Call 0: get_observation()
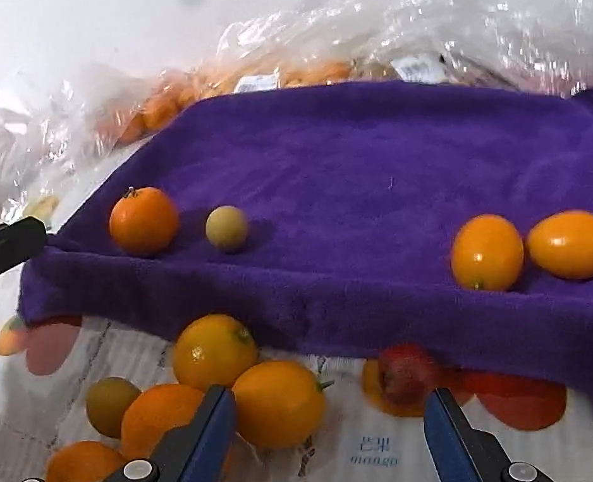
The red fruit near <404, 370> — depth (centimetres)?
about 12.4 centimeters

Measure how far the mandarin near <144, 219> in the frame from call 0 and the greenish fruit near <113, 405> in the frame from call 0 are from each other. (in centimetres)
about 11.0 centimeters

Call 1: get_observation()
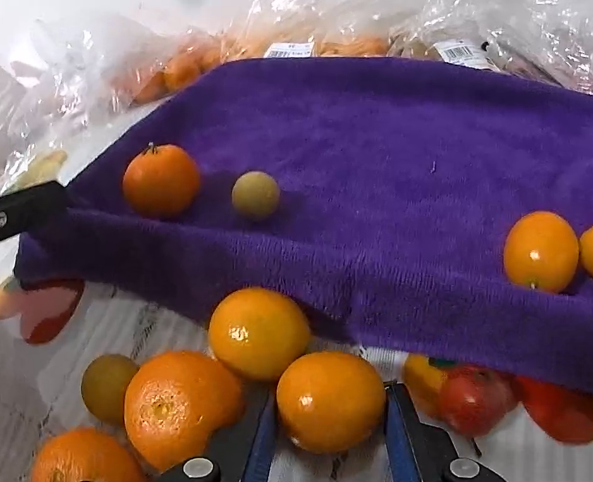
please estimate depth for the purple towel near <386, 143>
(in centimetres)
about 23.4 centimeters

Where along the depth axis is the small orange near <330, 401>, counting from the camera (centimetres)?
about 9.9 centimeters

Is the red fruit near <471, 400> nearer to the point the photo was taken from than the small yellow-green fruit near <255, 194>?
yes

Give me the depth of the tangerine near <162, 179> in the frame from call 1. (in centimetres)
about 19.2 centimeters

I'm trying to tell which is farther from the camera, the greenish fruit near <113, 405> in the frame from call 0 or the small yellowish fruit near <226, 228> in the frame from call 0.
the small yellowish fruit

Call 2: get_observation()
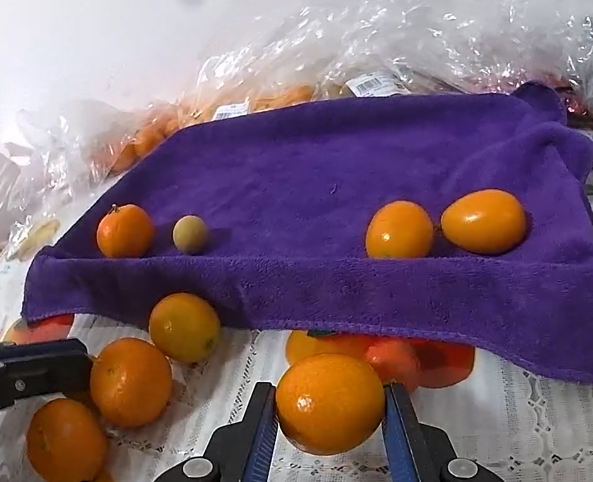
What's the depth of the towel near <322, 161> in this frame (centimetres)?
about 30.6 centimeters

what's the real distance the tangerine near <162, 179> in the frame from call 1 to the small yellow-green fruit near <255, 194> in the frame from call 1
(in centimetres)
about 5.1 centimeters

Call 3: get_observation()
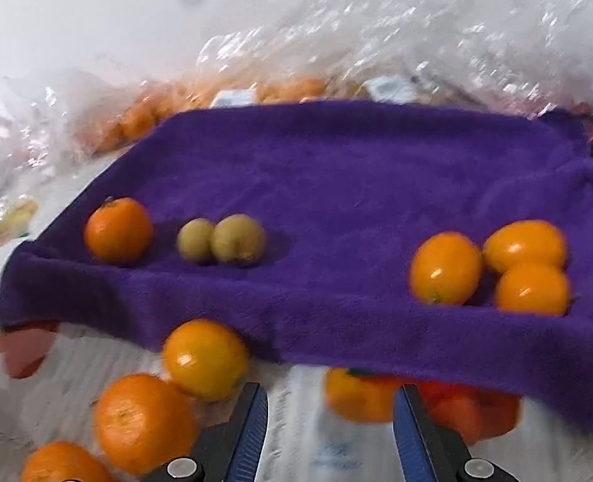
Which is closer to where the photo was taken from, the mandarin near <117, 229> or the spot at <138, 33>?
the mandarin near <117, 229>

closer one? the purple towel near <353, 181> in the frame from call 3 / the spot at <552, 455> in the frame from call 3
the spot at <552, 455> in the frame from call 3

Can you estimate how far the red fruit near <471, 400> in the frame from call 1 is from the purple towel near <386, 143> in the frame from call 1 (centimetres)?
about 16.7 centimeters

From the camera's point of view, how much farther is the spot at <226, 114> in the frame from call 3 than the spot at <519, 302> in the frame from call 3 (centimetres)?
about 19.2 centimeters

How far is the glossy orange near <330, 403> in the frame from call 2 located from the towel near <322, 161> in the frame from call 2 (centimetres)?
about 23.3 centimeters

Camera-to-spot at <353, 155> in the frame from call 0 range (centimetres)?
about 26.6 centimeters

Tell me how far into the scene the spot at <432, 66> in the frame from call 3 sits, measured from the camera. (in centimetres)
about 31.5 centimeters

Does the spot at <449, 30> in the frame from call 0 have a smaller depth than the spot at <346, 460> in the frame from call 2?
no

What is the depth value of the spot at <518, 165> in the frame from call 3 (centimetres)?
about 23.8 centimeters

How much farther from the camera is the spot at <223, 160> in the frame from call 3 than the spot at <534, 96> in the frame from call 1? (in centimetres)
8.6 centimeters

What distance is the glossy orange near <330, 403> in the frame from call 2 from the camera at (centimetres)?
about 9.9 centimeters

